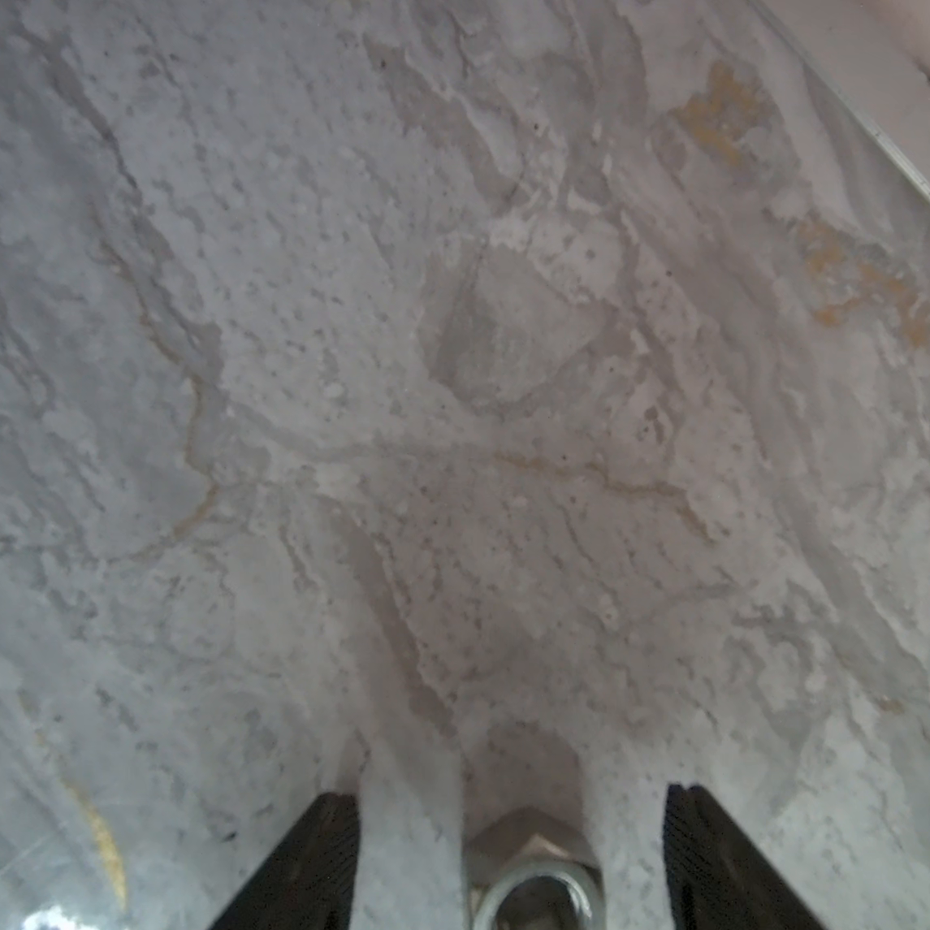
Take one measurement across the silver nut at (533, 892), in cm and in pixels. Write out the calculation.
Physical span ~ 2.3 cm
Edge pixels: (468, 898), (602, 886)
Span in the image = sqrt((602 - 468)**2 + (898 - 886)**2) = 135 px
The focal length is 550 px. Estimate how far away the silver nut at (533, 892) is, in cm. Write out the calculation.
Distance = focal length * physical span / span in the image = 550 * 2.3 / 135 = 9.4 cm
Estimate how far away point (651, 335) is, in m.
0.111
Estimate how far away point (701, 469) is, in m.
0.112
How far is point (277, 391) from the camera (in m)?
0.097
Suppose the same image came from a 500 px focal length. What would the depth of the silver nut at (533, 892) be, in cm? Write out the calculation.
Distance = focal length * physical span / span in the image = 500 * 2.3 / 135 = 8.5 cm
